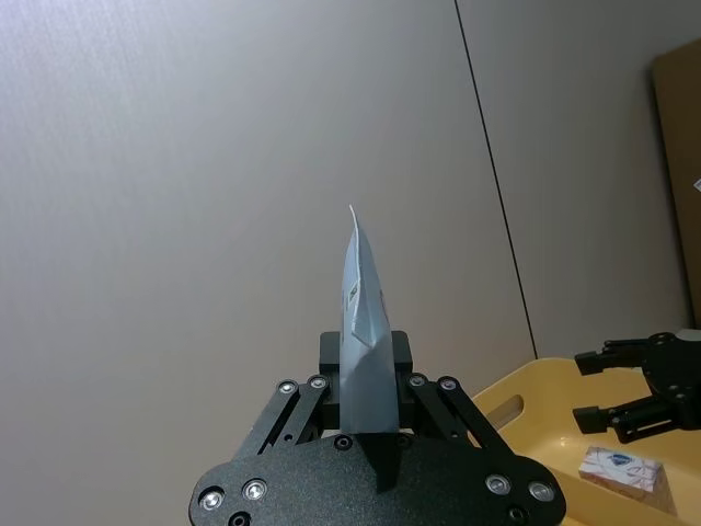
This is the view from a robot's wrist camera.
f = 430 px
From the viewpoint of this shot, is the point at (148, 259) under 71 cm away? yes
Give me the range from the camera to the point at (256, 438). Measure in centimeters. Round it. Estimated at 14 cm.
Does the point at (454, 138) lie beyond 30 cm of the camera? yes
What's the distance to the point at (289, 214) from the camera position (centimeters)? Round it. The camera is 43 cm from the point at (289, 214).
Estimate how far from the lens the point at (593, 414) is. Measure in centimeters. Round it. That's 31 cm.
